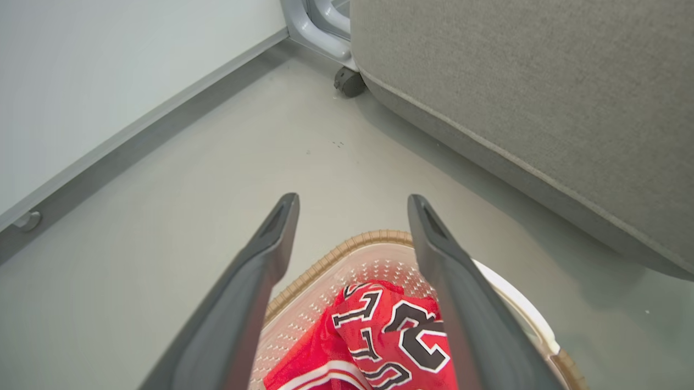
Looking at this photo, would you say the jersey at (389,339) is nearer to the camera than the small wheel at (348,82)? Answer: yes
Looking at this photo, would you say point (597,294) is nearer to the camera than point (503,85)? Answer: no
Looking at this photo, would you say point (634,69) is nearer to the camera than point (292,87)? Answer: yes
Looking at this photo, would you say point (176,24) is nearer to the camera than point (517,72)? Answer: no
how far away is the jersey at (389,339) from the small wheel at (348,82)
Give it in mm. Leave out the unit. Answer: 441
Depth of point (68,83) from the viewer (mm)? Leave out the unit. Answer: 332
